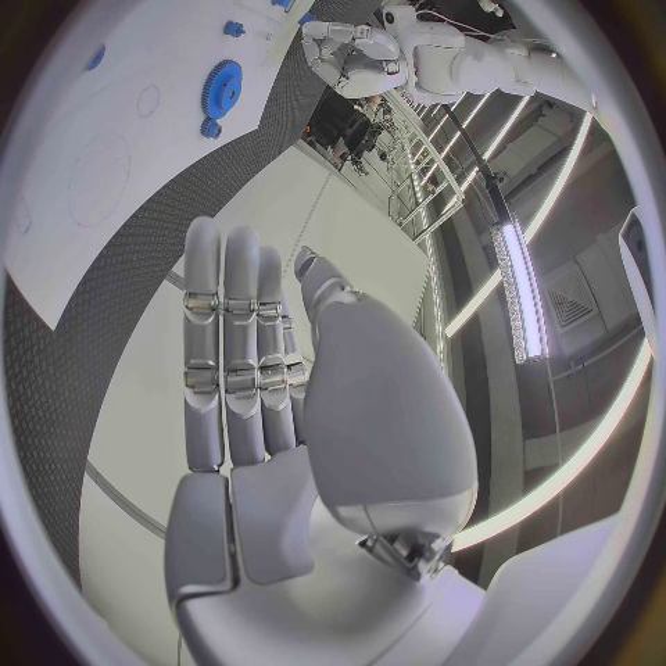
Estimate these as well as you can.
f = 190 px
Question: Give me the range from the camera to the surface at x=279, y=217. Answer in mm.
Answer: 1080

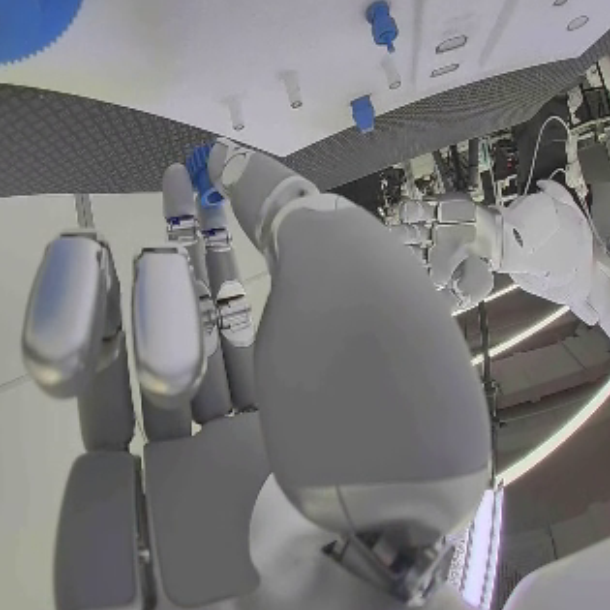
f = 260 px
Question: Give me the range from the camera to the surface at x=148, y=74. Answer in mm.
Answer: 96

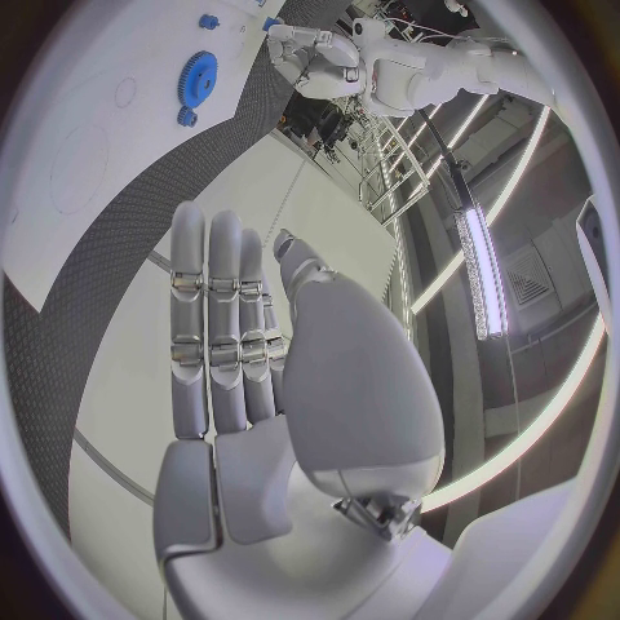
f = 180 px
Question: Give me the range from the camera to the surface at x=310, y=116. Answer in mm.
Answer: 1343

